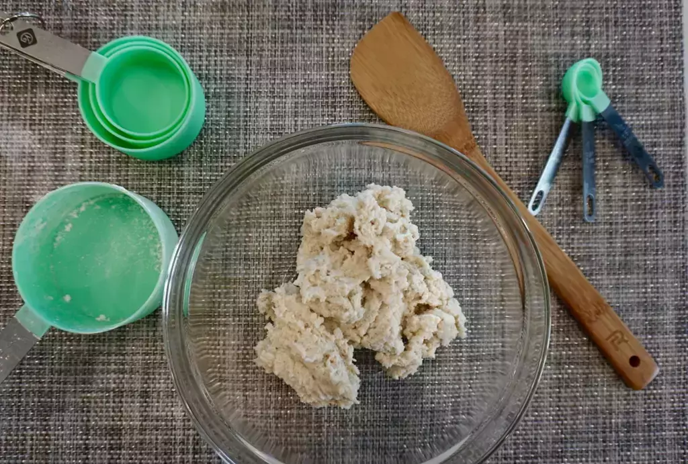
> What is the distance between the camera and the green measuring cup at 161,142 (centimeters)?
39.1 centimeters
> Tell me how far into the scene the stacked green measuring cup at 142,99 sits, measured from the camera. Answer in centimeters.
41.3 centimeters
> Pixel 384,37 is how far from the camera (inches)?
16.4 inches
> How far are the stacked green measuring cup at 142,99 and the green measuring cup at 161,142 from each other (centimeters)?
4.2 centimeters
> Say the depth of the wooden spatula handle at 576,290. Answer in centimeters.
40.4 centimeters
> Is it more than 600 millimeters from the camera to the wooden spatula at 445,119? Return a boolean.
false
